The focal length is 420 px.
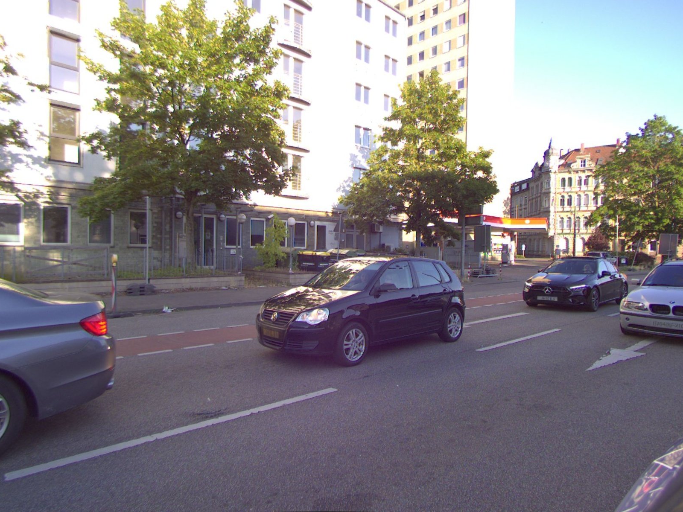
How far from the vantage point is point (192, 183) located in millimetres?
14015

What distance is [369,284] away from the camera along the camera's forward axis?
6176 millimetres

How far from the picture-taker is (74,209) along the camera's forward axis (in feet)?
55.8

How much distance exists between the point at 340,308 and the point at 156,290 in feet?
32.8

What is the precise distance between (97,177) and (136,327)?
997cm

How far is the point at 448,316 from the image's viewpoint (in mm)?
7252

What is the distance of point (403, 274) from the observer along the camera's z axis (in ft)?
22.8

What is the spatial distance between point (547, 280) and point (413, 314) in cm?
692

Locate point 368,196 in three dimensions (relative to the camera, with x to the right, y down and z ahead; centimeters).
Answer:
(140, -307, 2254)

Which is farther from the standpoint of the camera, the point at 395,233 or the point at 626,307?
the point at 395,233

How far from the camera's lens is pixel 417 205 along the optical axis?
23.4m

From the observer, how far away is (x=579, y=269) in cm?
1240

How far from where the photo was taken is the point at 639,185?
154ft

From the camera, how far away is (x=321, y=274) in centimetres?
710

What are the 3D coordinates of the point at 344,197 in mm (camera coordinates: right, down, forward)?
(209, -3700, 27966)

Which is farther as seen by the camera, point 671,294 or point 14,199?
point 14,199

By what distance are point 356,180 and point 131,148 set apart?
14.6 meters

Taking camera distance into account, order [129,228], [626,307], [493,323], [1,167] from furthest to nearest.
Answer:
[129,228] → [1,167] → [493,323] → [626,307]

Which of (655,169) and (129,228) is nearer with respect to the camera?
(129,228)

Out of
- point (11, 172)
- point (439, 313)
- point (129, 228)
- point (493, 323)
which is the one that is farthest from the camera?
point (129, 228)

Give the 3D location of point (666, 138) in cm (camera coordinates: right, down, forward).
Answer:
(3877, -1347, 5183)

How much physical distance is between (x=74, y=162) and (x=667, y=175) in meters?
58.6

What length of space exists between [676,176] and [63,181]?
58662 mm
